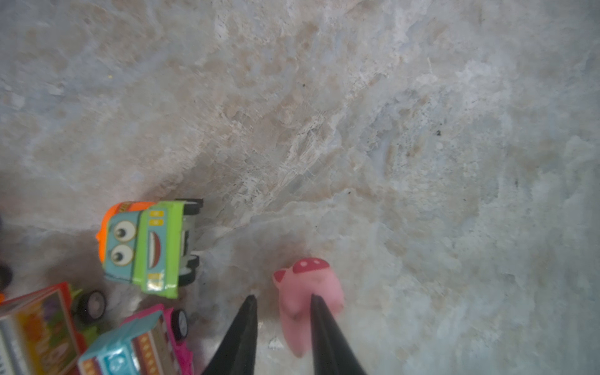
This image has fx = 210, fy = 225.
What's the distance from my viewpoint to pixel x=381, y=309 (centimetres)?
Pixel x=381, y=309 sits about 14 cm away.

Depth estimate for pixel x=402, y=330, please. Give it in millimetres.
I'd say 139 mm.

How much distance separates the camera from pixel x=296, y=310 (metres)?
Approximately 0.09 m.

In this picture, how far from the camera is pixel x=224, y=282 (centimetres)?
12 cm.

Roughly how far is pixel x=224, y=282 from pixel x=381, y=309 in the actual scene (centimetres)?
approx 10 cm

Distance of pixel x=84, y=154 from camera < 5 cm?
no

